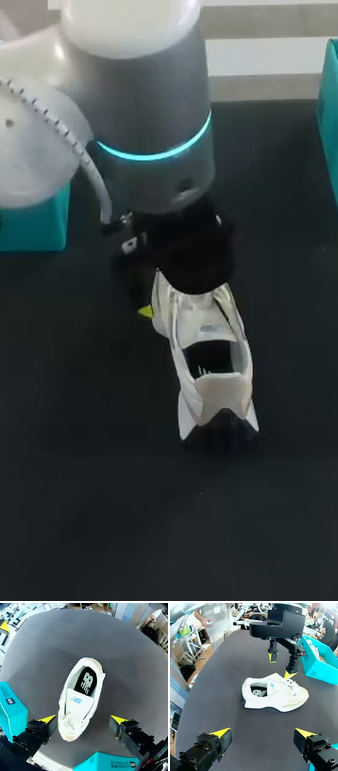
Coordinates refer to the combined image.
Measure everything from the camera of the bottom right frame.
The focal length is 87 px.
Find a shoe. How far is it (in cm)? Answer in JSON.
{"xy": [274, 693], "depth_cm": 28.5}
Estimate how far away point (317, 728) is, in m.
0.340
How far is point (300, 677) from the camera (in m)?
0.467
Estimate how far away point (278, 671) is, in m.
0.463
